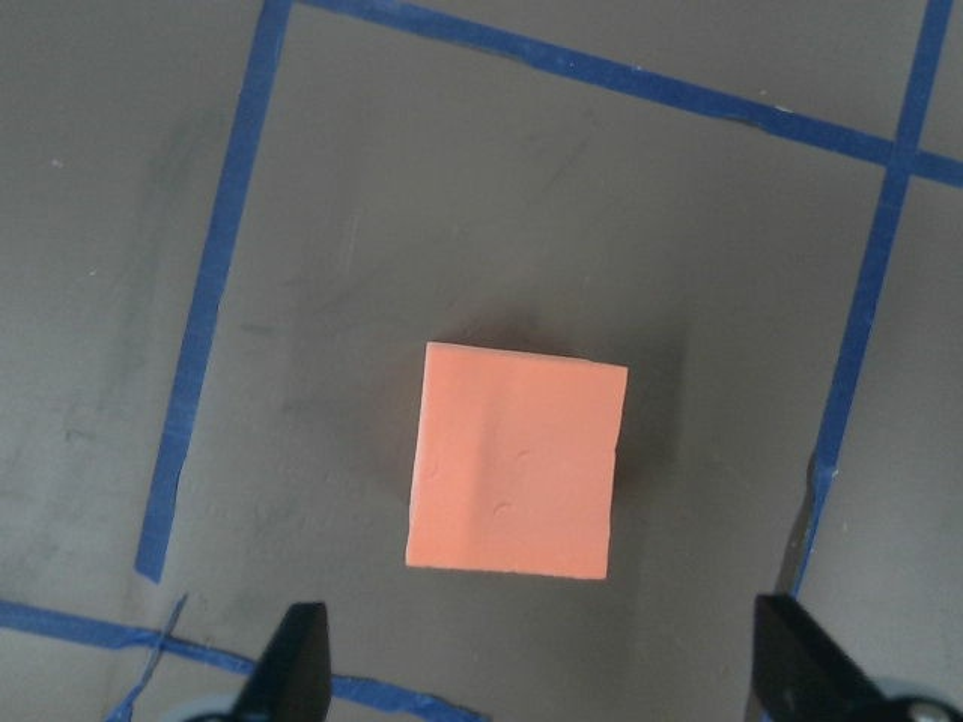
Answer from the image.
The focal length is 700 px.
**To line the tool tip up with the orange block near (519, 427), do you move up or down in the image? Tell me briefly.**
Move the hand up.

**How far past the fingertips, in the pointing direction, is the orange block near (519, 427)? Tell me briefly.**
Looks like 4 cm.

